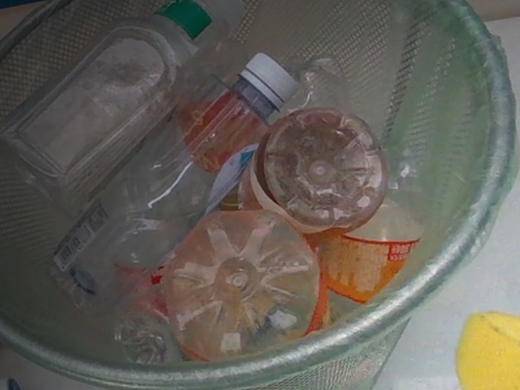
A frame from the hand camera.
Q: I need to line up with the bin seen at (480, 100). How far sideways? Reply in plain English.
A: To be in line with the bin seen at (480, 100), the fingertips should slide 11.3 cm right.
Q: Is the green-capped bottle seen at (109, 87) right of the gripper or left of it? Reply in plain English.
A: Horizontally, the green-capped bottle seen at (109, 87) is offset from the gripper to the left.
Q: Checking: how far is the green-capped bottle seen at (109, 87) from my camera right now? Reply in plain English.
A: The distance between the lens and the green-capped bottle seen at (109, 87) is 26.5 cm.
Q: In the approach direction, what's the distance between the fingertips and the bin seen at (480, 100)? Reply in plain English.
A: Depth-wise, along the approach, the bin seen at (480, 100) lies in front of the fingers by 12.7 cm.
